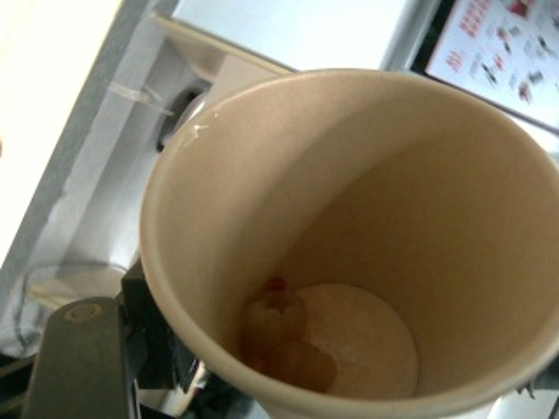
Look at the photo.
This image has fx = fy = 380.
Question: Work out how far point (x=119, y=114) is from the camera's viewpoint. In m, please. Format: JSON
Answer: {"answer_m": 1.554}

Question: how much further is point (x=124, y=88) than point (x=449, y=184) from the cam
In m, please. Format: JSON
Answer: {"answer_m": 1.399}

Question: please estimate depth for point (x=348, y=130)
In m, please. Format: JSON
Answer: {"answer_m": 0.113}

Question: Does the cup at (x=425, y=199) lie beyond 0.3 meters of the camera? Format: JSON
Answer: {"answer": false}

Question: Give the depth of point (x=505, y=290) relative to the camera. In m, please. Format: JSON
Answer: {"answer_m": 0.083}

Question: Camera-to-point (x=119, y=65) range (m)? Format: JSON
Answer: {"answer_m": 1.423}

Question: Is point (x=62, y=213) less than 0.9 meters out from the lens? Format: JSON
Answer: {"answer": false}

